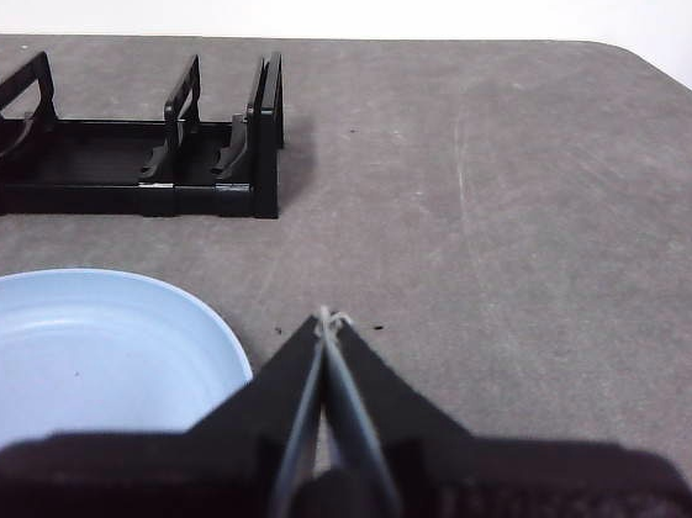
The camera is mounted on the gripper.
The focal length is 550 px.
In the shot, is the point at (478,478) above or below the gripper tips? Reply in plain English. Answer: The point at (478,478) appears below the gripper tips in the shot.
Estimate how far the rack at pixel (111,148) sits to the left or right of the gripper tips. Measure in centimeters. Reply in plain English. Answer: Best guess: 17.1 cm left.
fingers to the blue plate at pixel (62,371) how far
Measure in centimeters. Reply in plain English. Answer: I'd put it at 19.4 cm.
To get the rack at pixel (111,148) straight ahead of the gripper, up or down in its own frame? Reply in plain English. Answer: It's down.
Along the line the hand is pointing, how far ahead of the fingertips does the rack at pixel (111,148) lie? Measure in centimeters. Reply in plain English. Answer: The rack at pixel (111,148): 32.4 cm.
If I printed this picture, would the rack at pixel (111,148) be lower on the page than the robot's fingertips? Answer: No.
